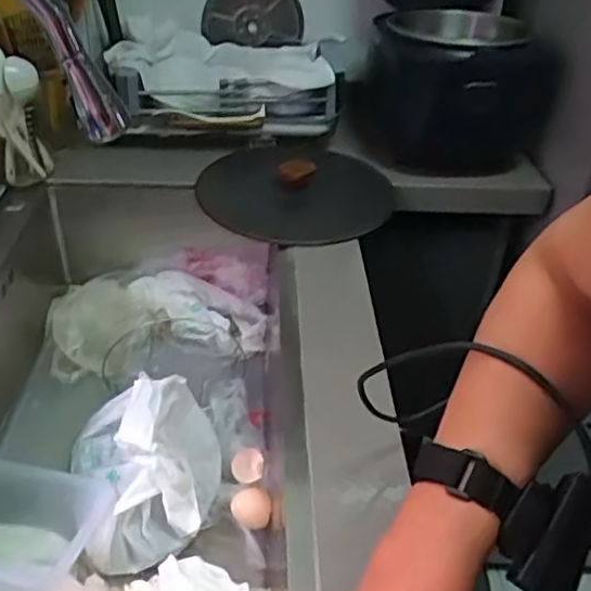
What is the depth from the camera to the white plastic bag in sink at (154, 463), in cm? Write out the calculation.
Opposite edges: (143, 373), (143, 571)
True size across the line of sight ≈ 21.6 cm
Size in pixels = 571 − 373 = 198 px
Focal length ≈ 670 px
Depth = focal length × true size / size in pixels = 670 × 21.6 / 198 = 73.1 cm
